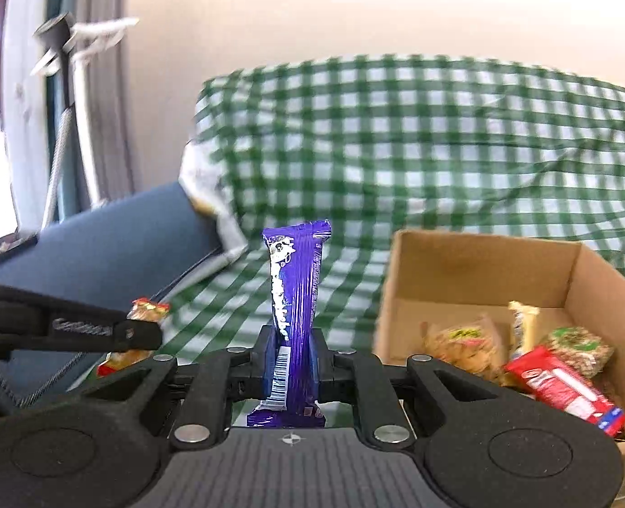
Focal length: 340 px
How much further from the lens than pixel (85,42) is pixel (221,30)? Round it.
9 inches
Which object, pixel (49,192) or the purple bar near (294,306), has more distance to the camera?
Pixel (49,192)
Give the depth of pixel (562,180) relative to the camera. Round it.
22 inches
